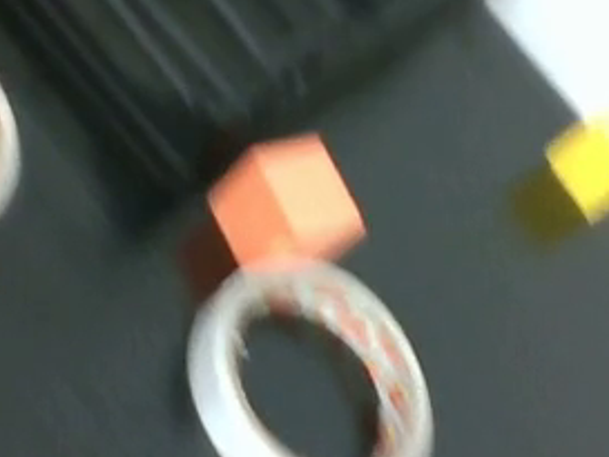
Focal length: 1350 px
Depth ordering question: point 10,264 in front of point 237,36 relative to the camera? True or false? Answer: true
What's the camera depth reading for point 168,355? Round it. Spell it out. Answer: nineteen inches
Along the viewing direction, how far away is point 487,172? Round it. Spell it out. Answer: twenty-five inches
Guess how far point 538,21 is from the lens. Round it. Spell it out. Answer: twenty-nine inches
